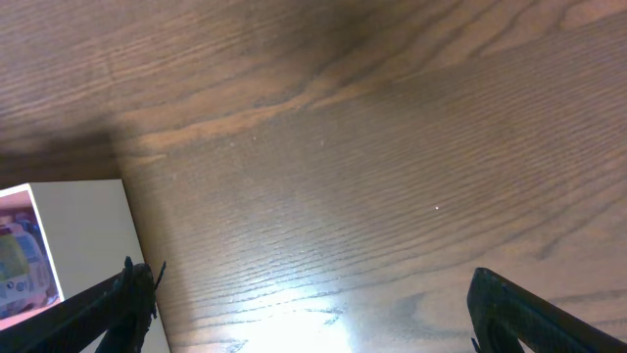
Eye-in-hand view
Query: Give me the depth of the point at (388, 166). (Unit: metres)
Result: Approximately 0.279 m
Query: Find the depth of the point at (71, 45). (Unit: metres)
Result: Approximately 0.304 m
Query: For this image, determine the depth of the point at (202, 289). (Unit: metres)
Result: Approximately 0.293 m
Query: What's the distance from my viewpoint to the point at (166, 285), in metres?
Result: Approximately 0.296 m
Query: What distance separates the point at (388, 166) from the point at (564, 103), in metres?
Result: Approximately 0.158 m
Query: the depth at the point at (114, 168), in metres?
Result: Approximately 0.300 m
